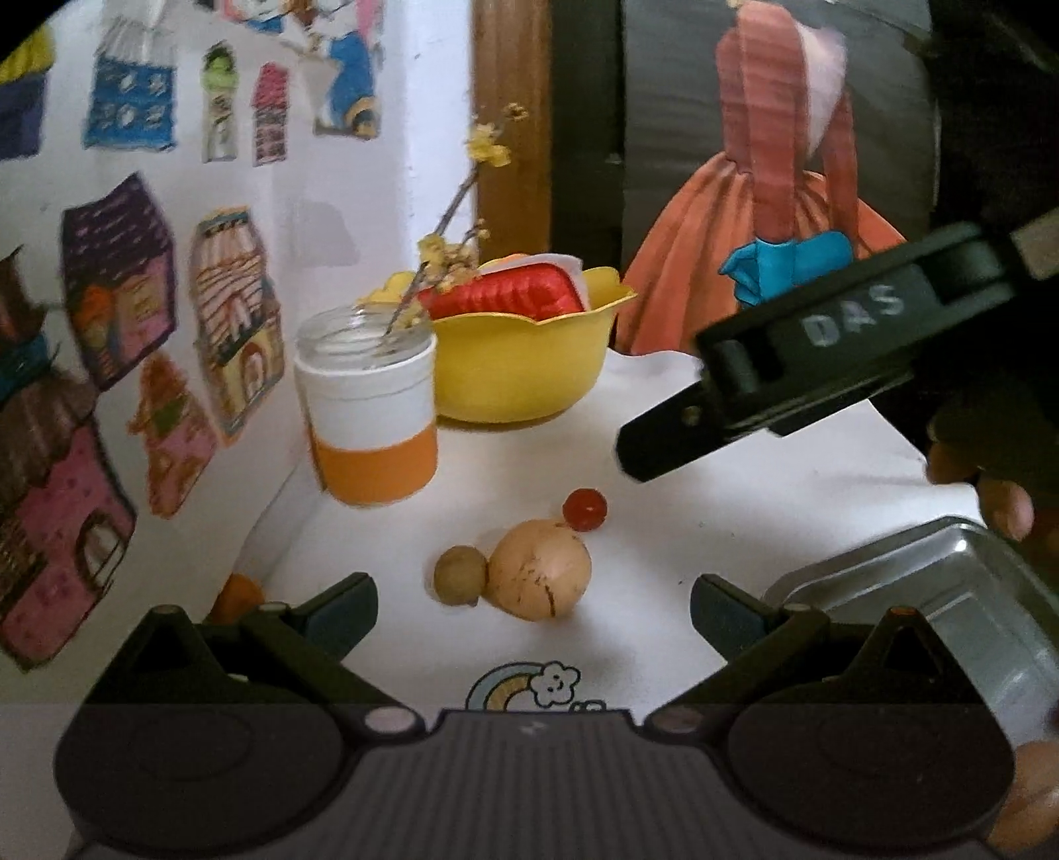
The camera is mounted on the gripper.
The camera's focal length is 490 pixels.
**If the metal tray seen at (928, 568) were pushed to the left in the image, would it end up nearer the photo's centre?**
Yes.

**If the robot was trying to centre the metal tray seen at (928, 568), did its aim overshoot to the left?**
Yes.

